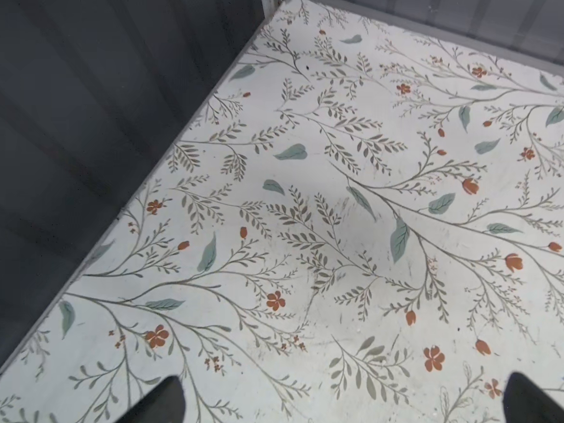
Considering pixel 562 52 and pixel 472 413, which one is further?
pixel 562 52

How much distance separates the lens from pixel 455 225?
26.5cm

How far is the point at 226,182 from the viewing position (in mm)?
317

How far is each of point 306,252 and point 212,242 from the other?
81 mm

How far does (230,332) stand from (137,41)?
0.252m

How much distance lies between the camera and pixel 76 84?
28.6 cm

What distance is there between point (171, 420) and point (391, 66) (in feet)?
1.203

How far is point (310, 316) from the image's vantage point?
0.254 metres

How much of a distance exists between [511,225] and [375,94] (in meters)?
0.185

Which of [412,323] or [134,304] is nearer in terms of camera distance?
[412,323]

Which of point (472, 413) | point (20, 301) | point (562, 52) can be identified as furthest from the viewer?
point (562, 52)

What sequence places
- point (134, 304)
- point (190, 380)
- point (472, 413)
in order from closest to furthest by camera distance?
point (472, 413)
point (190, 380)
point (134, 304)

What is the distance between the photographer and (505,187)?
0.272 metres

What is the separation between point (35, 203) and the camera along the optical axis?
29.4cm

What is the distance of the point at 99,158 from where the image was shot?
32.7 centimetres

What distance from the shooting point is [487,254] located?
0.250 meters

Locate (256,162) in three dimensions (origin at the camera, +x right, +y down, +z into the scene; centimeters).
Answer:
(-2.1, -4.4, 32.1)

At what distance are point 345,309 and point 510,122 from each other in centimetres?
25.3

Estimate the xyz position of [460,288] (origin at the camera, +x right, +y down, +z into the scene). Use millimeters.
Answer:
(147, 59, 243)

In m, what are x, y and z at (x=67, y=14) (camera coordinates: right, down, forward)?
(-0.148, -0.132, 0.263)

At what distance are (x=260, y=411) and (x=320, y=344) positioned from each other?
0.191 feet

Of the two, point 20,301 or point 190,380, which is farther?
point 20,301

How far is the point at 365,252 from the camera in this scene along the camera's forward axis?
26.8 centimetres
